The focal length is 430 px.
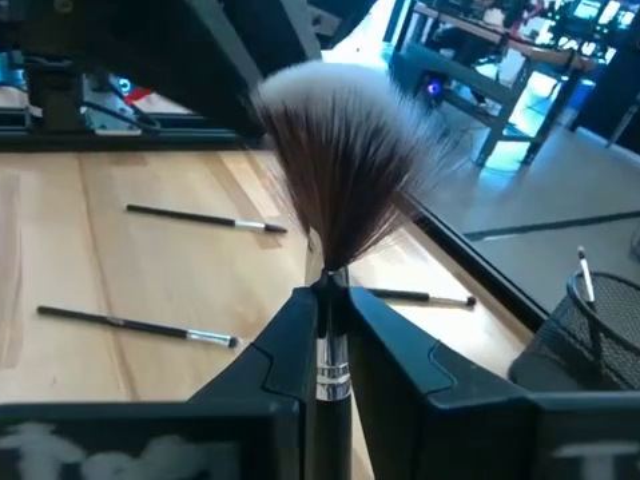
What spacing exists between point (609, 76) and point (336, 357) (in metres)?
5.181

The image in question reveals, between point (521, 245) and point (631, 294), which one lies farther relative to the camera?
point (521, 245)

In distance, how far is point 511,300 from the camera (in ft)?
1.418

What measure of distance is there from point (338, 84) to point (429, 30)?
4.022 metres

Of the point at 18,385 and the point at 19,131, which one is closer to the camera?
the point at 18,385

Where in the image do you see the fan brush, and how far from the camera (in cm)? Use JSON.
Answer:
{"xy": [340, 159], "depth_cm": 9.6}

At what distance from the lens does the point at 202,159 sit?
20.50 inches

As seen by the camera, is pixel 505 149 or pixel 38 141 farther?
pixel 505 149

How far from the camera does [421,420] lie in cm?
6.2

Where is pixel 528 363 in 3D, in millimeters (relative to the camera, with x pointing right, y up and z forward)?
(158, -94, 340)

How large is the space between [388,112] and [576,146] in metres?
4.932

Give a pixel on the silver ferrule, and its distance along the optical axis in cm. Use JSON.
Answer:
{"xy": [330, 363], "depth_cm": 10.1}

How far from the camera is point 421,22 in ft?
12.067

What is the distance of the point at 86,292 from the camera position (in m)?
0.313

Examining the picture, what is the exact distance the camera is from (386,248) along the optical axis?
0.469 meters

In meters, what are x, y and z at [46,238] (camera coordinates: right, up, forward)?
(-0.226, 0.001, 0.345)

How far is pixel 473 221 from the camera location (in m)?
2.469

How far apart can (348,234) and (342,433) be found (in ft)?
0.154

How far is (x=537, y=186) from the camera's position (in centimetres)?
313.0
